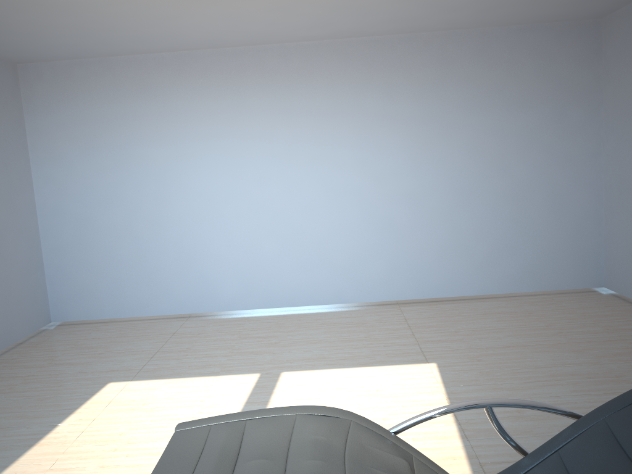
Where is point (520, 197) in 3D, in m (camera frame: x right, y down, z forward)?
(2.25, -0.43, 6.02)

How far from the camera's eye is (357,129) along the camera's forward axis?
5967 millimetres

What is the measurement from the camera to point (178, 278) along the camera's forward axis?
6.22 meters

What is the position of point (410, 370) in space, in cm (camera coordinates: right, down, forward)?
(72, 102, 419)

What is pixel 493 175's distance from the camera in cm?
600

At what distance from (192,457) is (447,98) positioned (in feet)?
16.5

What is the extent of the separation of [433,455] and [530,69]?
176 inches

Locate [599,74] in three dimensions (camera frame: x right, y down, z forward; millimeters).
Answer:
(3027, -1736, 5842)

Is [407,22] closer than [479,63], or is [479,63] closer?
[407,22]

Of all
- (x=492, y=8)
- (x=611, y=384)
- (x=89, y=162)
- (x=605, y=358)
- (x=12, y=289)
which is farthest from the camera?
(x=89, y=162)

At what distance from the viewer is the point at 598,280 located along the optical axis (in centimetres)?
612

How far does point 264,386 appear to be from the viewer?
4092 mm

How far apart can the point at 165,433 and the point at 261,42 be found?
4053 mm

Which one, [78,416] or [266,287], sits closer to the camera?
[78,416]

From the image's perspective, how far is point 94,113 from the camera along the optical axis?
6005 mm

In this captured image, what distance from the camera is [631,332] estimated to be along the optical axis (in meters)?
4.68

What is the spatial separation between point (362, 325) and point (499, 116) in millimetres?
2705

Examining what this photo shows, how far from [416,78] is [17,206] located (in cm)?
446

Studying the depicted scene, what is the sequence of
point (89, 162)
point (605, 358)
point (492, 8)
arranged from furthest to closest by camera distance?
point (89, 162)
point (492, 8)
point (605, 358)

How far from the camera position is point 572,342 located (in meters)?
4.54

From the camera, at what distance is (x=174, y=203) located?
6112 millimetres

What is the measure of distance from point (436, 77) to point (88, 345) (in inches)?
179

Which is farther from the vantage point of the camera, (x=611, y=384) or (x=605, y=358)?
(x=605, y=358)
